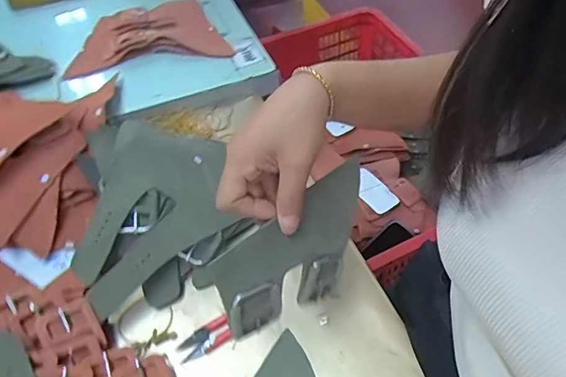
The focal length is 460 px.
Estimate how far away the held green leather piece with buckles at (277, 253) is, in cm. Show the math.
Edge pixels: (200, 286), (359, 166)
Real size ≈ 16.4 cm
Size in pixels = √((359 − 200)² + (286 − 166)²) = 199 px
Distance = focal length × real size ÷ size in pixels = 460 × 16.4 ÷ 199 = 37.9 cm
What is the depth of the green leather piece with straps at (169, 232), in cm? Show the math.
Edge pixels: (104, 127), (104, 321)
Real size ≈ 20.6 cm
Size in pixels = 321 − 127 = 194 px
Distance = focal length × real size ÷ size in pixels = 460 × 20.6 ÷ 194 = 48.8 cm
